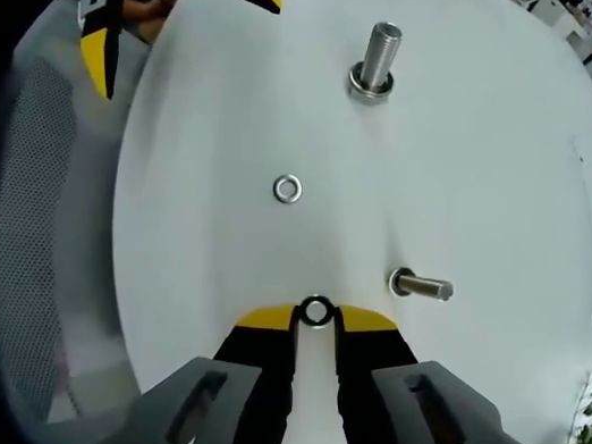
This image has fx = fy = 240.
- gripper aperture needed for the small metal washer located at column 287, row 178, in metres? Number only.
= 0.019
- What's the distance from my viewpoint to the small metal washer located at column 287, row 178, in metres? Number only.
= 0.163
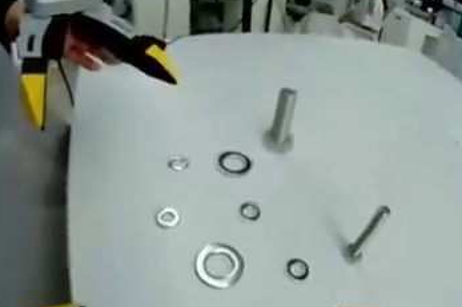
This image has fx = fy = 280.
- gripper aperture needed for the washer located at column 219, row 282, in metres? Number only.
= 0.036
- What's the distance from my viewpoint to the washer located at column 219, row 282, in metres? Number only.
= 0.197
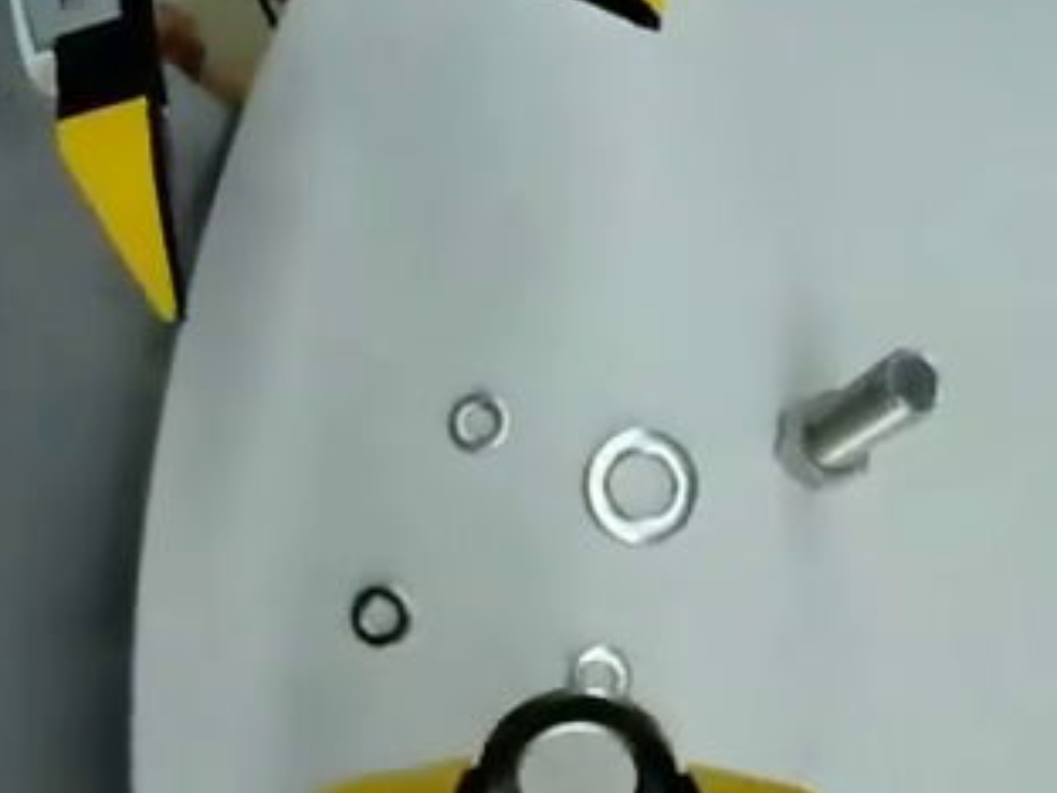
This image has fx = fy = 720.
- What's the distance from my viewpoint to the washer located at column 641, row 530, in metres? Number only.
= 0.225
